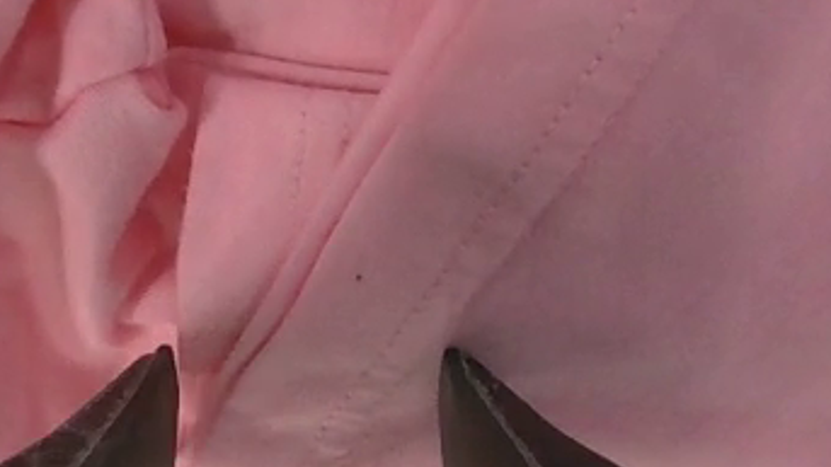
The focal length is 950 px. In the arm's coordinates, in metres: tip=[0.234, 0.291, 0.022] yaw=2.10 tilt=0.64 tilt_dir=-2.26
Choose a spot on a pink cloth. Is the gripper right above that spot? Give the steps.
Pink cloth: pixel (313, 25)
Going straight down, the gripper lands at: (305, 378)
Error right in the picture ≈ -0.001 m
Error up in the picture ≈ 0.054 m
Picture right, in the arm's axes = (cos(yaw), sin(yaw)) = (cos(2.10), sin(2.10)) = (-0.505, 0.863)
Picture up, in the arm's axes = (-sin(yaw), cos(yaw)) = (-0.863, -0.505)
Move = error right · picture right + error up · picture up = -0.001 · (-0.505, 0.863) + 0.054 · (-0.863, -0.505) = (-0.046, -0.028) m
Target = tip + move = (0.234, 0.291) + (-0.046, -0.028) = (0.188, 0.263) m
Distance to move = √((-0.046)² + (-0.028)²) = 0.054 m
Lined up (within 0.02 m)? 0.054 ≥ 0.02, so no
